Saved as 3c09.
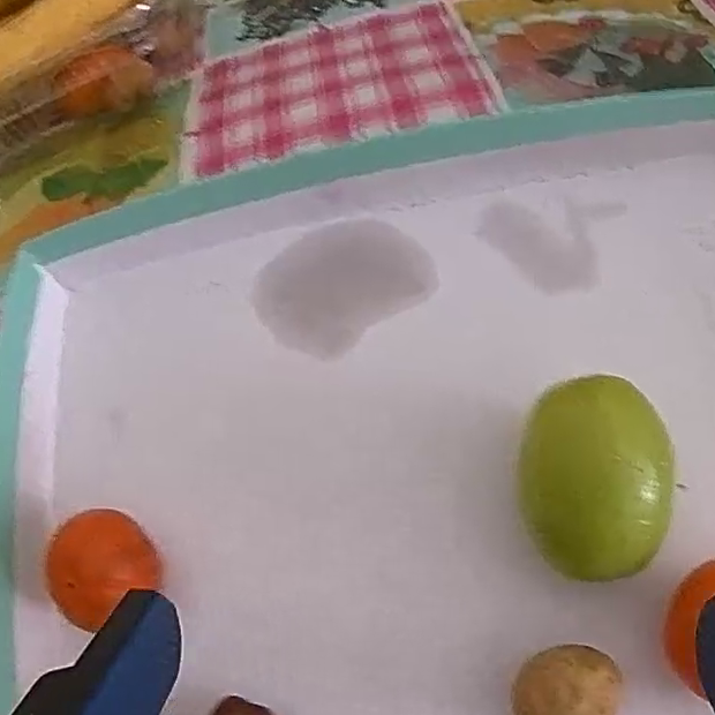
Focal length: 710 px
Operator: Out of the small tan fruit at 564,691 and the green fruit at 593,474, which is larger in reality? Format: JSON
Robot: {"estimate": "green fruit"}
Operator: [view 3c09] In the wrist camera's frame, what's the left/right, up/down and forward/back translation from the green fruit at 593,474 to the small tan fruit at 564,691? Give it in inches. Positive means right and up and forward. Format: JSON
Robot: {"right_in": 0, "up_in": -2, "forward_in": 0}
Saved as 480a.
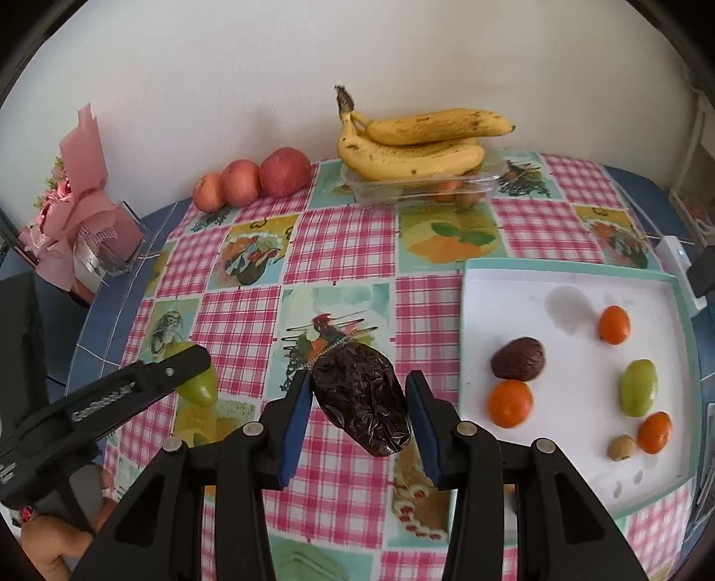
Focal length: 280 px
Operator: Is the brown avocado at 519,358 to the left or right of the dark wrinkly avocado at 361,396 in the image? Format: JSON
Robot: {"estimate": "right"}
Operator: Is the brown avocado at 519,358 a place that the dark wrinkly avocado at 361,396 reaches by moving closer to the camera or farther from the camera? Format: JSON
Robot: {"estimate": "farther"}
